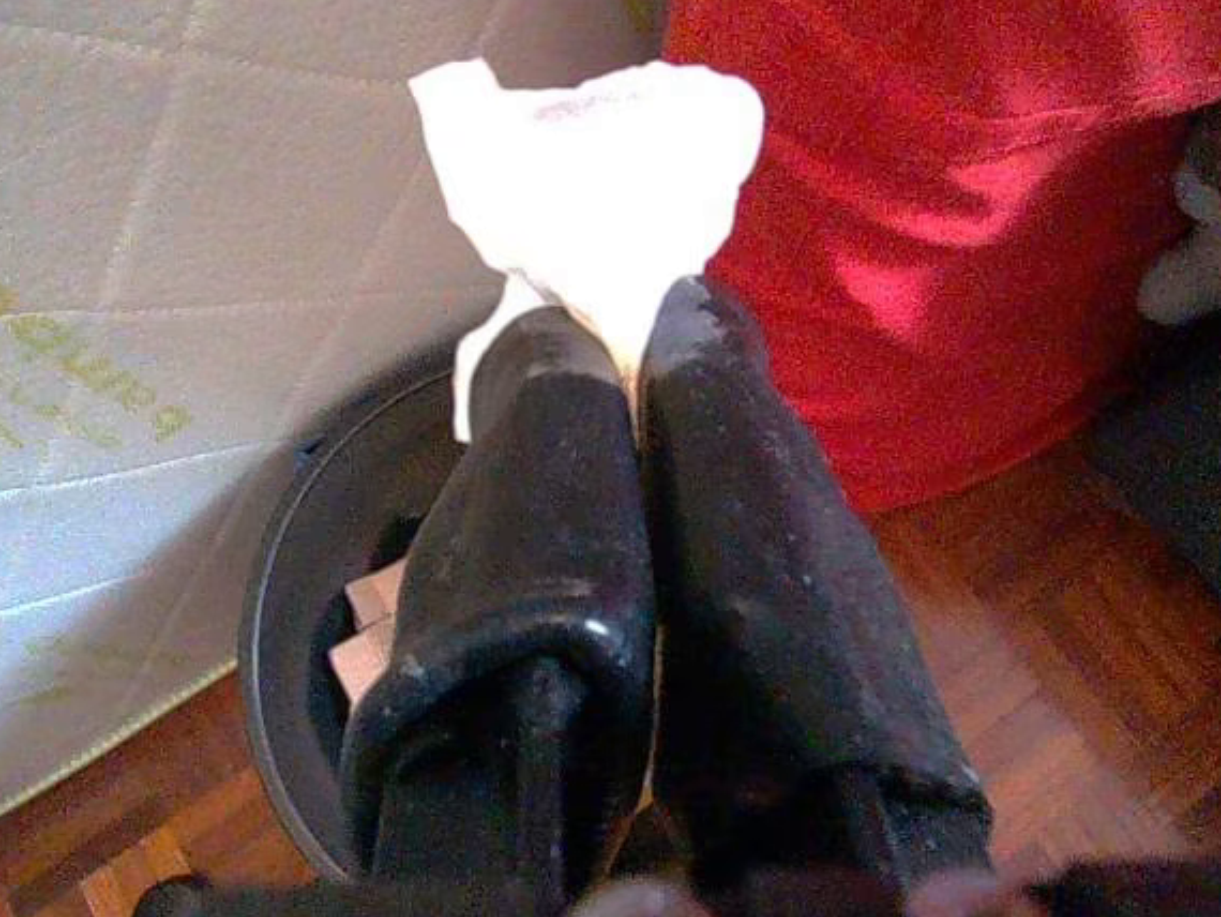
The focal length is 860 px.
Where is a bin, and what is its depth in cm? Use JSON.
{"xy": [313, 609], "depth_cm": 45.3}
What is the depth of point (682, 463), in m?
0.065
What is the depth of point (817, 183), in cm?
26.3
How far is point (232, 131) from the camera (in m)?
0.256
